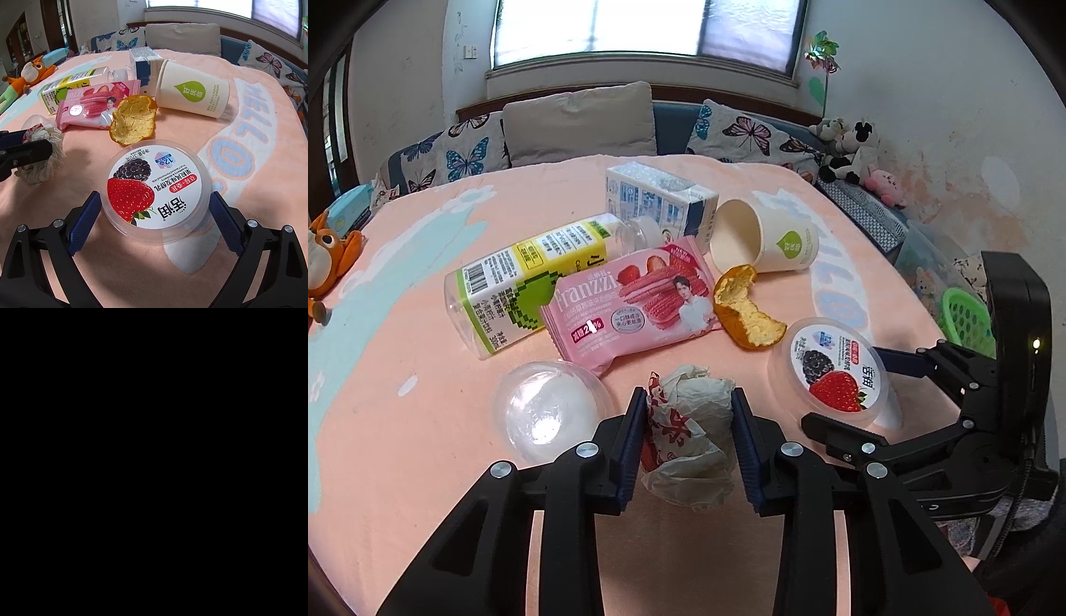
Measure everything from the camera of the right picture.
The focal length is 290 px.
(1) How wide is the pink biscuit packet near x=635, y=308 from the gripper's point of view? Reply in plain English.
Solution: 6.1 cm
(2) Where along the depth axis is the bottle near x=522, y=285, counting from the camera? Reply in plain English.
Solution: 15.4 cm or so.
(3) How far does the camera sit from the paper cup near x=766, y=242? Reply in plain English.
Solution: Somewhere near 20.6 cm.
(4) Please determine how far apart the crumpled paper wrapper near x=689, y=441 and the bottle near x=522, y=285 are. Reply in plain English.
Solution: Close to 13.1 cm.
